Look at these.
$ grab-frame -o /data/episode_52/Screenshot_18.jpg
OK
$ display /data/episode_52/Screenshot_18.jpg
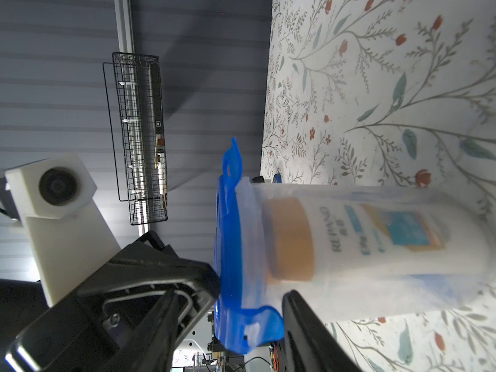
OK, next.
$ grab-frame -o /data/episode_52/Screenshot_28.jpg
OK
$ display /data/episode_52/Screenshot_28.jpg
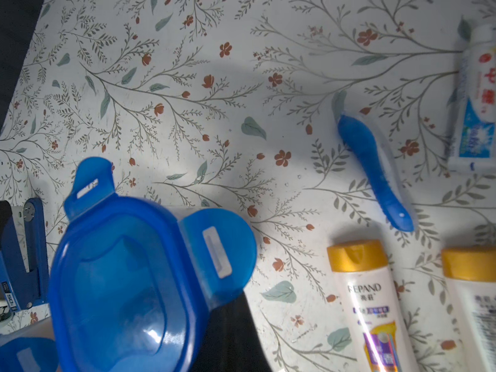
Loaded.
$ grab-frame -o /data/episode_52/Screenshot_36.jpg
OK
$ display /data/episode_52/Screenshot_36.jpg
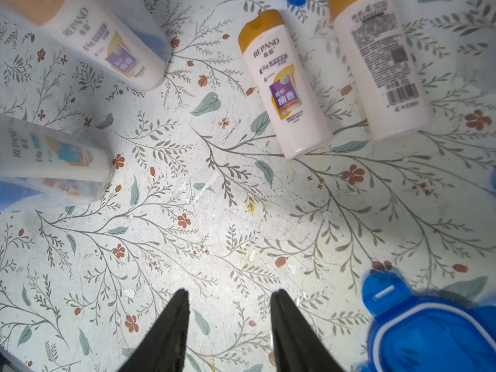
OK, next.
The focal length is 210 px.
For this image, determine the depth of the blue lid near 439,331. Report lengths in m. 0.166 m.
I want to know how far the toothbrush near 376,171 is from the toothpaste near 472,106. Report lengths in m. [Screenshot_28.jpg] 0.091 m.
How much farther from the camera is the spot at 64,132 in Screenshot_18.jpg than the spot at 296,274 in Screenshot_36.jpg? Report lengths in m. 0.365 m.
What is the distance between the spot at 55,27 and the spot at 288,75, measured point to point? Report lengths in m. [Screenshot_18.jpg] 0.590 m.
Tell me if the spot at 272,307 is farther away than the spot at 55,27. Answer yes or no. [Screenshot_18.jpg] No.
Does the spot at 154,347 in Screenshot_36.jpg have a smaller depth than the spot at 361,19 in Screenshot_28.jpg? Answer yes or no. Yes.
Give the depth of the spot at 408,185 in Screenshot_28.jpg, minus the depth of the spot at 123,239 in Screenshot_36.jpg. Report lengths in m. -0.037 m.
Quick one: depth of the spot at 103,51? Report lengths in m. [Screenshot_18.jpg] 0.514 m.
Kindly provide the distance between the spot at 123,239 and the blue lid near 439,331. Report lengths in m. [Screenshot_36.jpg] 0.294 m.
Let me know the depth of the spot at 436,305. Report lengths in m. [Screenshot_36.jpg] 0.165 m.
